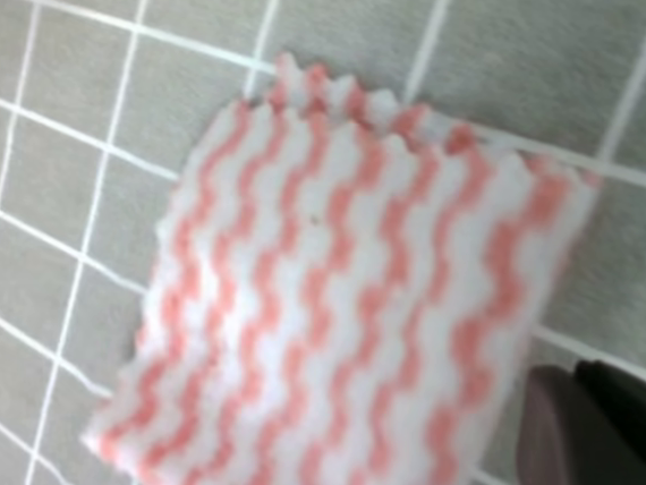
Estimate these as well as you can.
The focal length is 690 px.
how much further back is the surface at x=76, y=18 compared to the surface at x=320, y=265
[millimeters]
45 mm
Give the 3D distance separating the surface at x=67, y=280 and the surface at x=177, y=282. [millimeters]
50 mm
Say whether the surface at x=67, y=280 sits closer to the lens than the surface at x=274, y=474 does. Return a boolean.
false
If I'm looking through this camera, how far away is the surface at x=196, y=443? [millimeters]
207 mm
What is the distance between the surface at x=320, y=265 and the surface at x=380, y=375, measured point to point? [millimeters]
33 mm
How far off is the surface at x=177, y=282 from whoever took this picture? [millimeters]
212 mm
depth of the surface at x=380, y=375
[millimeters]
177 mm
what's the real distance the surface at x=274, y=474 to the surface at x=196, y=443
[millimeters]
29 mm
